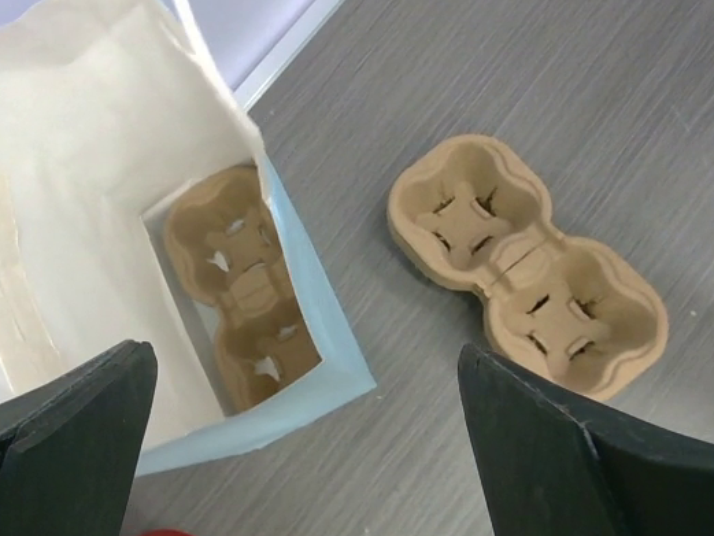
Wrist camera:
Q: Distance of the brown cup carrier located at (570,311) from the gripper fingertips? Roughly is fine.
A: around 0.32m
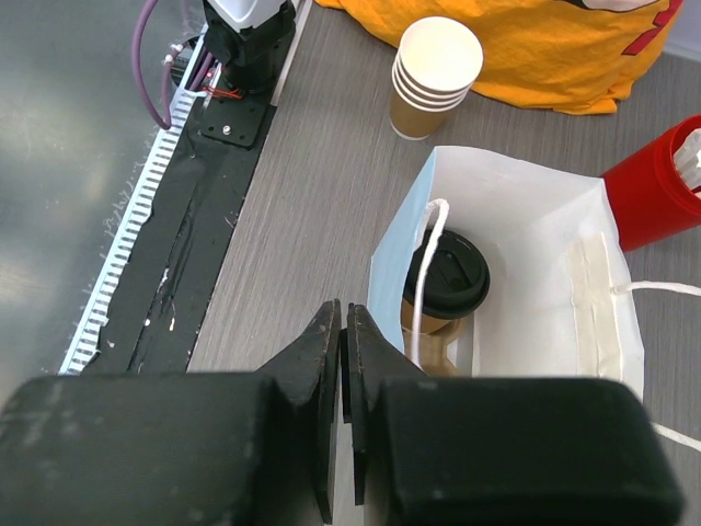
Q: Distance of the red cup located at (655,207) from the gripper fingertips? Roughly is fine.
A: around 0.44m
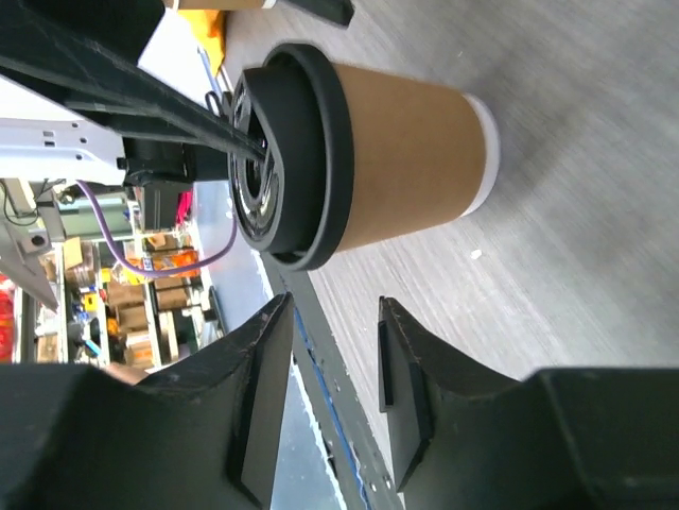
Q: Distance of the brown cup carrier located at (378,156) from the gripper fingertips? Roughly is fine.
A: around 0.05m
